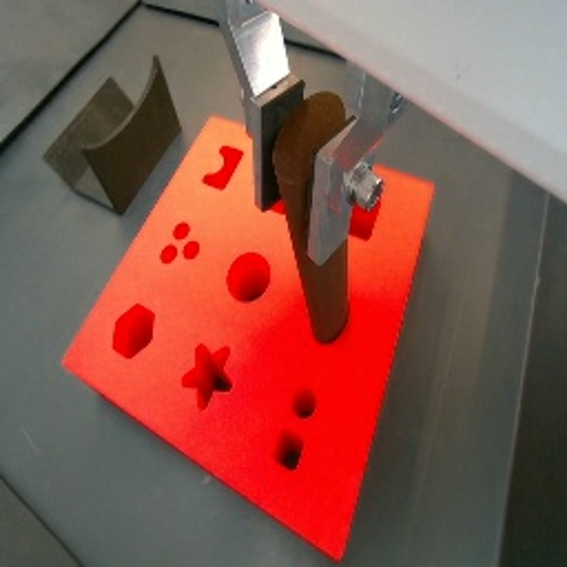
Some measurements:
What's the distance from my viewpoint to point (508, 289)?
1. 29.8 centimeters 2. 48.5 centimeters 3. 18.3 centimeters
1. 29.8 centimeters
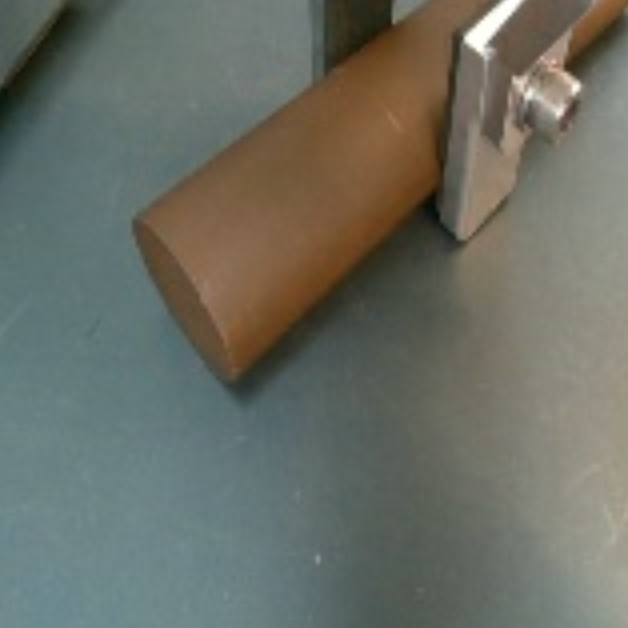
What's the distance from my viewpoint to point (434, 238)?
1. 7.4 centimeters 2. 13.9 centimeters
2. 13.9 centimeters
